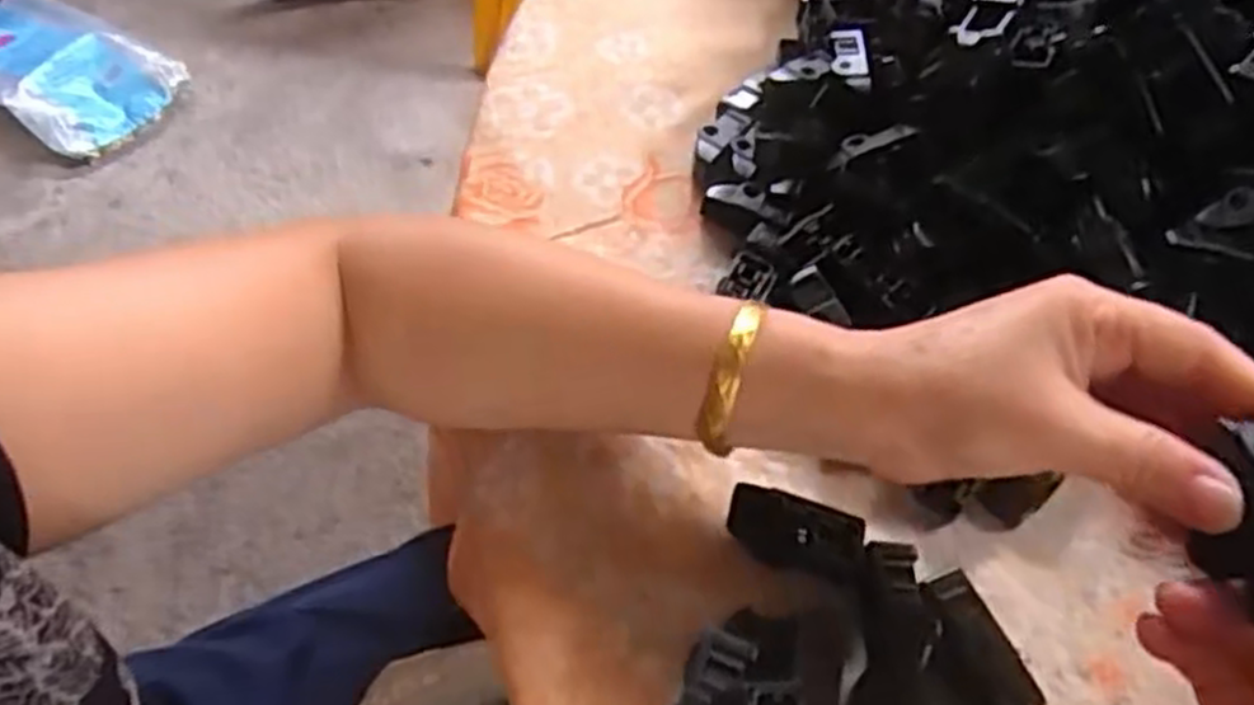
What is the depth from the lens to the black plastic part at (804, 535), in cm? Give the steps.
Edge pixels: (727, 516), (865, 553)
Real size across the line of sight ≈ 5.3 cm
Size in pixels = √((865 - 727)² + (553 - 516)²) = 143 px
Focal length ≈ 960 px
Depth = focal length × real size / size in pixels = 960 × 5.3 / 143 = 35.6 cm
